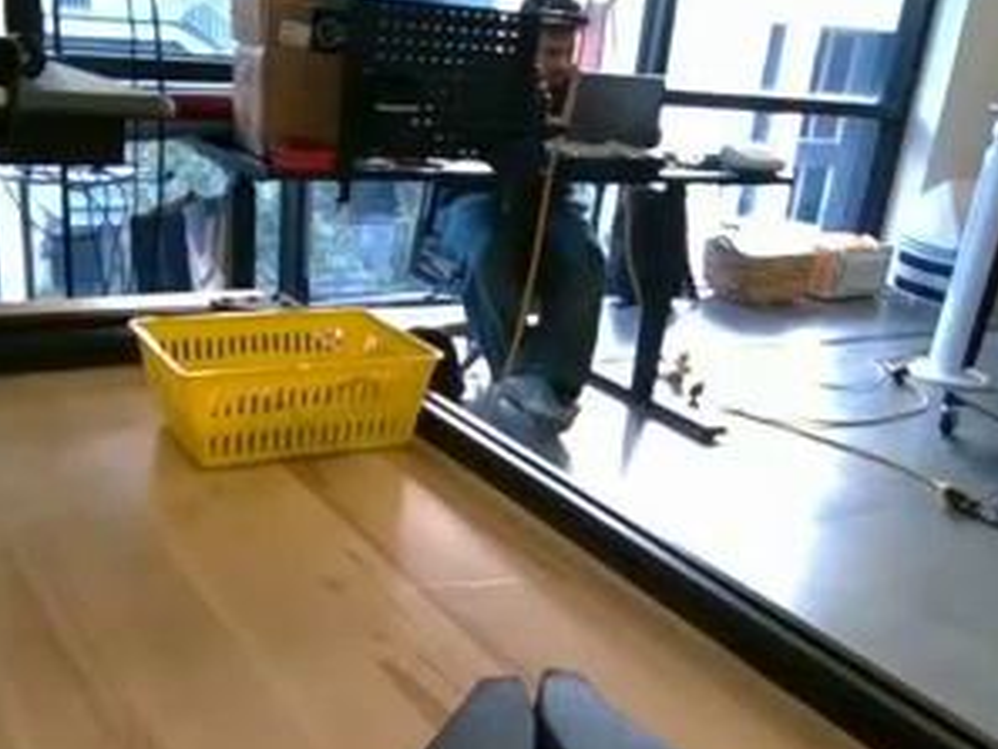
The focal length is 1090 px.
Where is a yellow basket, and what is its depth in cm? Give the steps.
Position in the image: (287, 384)
Edges: (156, 394), (428, 380)
Span in the image = sqrt((428 - 156)**2 + (394 - 380)**2) = 272 px
Physical span ~ 15.0 cm
Distance = focal length * physical span / span in the image = 1090 * 15.0 / 272 = 60.1 cm
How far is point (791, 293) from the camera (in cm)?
482.8
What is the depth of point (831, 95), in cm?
491.2
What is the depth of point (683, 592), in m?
0.479
